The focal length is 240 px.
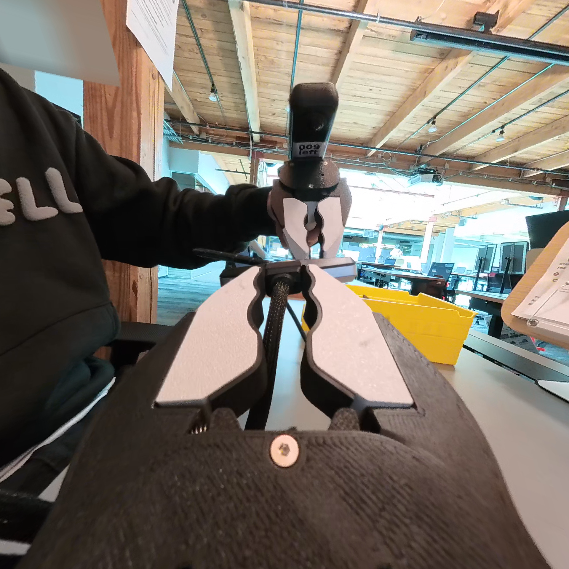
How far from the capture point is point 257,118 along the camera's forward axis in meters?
4.292

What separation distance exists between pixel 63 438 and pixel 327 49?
4229 millimetres

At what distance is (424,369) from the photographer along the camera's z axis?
7.2cm

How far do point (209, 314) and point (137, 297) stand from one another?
894 millimetres

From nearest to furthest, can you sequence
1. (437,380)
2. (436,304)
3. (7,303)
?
(437,380), (7,303), (436,304)

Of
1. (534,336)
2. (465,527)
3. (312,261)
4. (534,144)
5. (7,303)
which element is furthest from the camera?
(534,144)

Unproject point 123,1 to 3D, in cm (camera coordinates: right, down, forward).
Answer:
(-47.1, -82.9, 69.8)

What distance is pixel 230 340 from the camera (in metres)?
0.081

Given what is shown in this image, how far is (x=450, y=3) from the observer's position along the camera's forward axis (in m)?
2.312

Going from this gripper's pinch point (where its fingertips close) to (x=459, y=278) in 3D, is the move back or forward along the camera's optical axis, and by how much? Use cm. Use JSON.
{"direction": "forward", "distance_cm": 471.3}

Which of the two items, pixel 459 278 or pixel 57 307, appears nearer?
pixel 57 307

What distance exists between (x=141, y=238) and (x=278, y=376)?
31.5 cm

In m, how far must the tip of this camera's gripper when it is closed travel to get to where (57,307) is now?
0.278

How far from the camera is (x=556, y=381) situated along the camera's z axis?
403 millimetres

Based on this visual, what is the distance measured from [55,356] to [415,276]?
3.707 m

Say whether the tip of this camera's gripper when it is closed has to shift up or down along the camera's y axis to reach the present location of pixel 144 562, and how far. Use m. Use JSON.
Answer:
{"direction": "down", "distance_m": 0.051}

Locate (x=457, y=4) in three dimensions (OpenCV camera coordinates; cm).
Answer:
(168.0, -271.4, 231.5)

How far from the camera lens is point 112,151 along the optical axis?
2.510ft

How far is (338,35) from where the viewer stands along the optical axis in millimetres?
2787

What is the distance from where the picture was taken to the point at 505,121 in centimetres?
401.8

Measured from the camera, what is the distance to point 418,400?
6.3cm

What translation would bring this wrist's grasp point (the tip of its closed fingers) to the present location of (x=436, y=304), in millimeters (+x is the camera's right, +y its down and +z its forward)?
(334, 51, 378)

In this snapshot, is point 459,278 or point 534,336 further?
point 459,278

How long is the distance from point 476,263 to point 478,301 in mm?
1054

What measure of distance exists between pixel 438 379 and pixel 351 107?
202.89 inches

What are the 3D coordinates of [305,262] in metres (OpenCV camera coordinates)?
(0.014, -0.014, 0.154)

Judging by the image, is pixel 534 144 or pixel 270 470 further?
pixel 534 144
